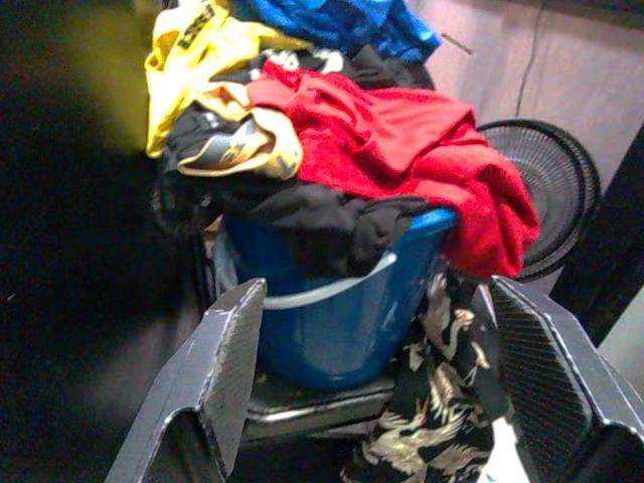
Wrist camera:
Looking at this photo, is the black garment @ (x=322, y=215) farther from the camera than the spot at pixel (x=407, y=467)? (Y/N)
N
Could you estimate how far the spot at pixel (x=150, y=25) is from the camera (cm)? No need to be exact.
46 centimeters
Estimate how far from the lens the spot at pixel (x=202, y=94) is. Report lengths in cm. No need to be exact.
39 centimeters
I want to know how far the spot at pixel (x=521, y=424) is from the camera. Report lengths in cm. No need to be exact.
9 centimeters
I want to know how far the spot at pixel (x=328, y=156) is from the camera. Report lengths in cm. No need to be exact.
34 centimeters
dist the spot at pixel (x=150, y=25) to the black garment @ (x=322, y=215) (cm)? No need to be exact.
34 centimeters
